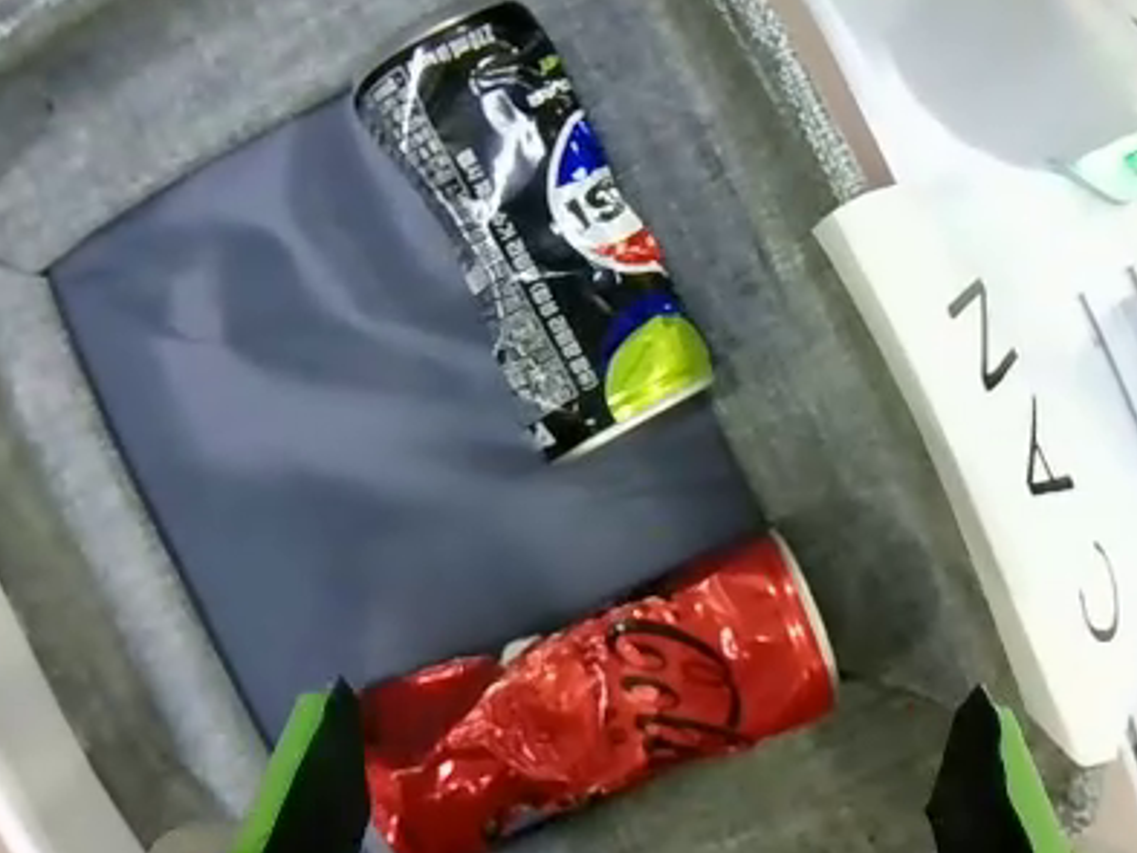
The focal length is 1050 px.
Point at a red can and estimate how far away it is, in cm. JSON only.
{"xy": [603, 701], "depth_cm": 25.1}
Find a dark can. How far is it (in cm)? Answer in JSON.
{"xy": [548, 226], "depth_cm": 24.2}
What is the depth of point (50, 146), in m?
0.260
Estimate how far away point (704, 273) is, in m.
0.274
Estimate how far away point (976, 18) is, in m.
0.342
